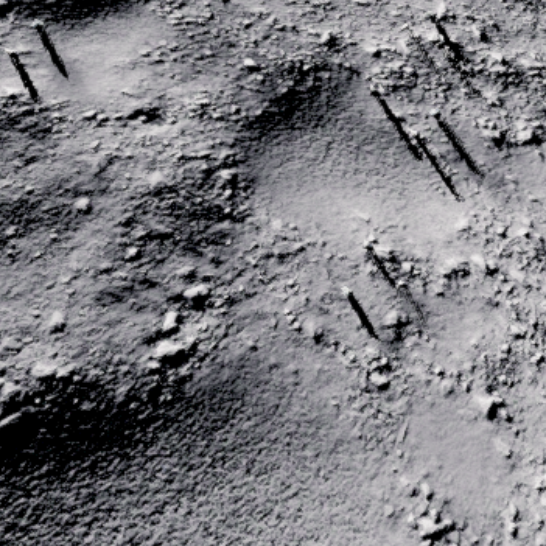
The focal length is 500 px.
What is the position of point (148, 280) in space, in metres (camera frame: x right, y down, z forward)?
(-0.40, 0.02, 1.55)

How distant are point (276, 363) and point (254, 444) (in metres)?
0.25

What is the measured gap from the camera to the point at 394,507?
1471mm

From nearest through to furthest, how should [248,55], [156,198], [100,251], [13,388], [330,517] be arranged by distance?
1. [13,388]
2. [330,517]
3. [100,251]
4. [156,198]
5. [248,55]

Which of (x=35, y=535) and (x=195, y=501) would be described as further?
(x=195, y=501)

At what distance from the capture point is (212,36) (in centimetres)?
227

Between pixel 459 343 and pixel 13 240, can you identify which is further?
pixel 459 343

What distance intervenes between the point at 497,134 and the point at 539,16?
4.68 feet

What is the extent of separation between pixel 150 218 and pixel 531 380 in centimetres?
138

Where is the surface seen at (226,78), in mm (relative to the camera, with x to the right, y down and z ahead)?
(-217, -878, 2152)

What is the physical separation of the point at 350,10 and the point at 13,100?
193 centimetres

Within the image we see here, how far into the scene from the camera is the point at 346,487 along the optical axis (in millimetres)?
1452

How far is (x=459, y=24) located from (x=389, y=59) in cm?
74

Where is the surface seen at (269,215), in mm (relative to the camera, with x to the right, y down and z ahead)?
(-23, -219, 1839)

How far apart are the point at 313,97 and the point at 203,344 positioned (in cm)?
133

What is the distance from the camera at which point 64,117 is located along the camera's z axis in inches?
69.4

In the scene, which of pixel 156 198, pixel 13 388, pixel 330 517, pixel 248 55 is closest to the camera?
pixel 13 388

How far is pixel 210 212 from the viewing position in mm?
1763

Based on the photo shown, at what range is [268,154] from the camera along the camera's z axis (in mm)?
1991

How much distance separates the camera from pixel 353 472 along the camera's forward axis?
1.48 meters

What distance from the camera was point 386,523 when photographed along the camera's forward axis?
4.74 ft

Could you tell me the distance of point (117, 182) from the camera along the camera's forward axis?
170 cm

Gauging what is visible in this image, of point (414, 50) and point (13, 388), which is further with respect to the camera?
point (414, 50)
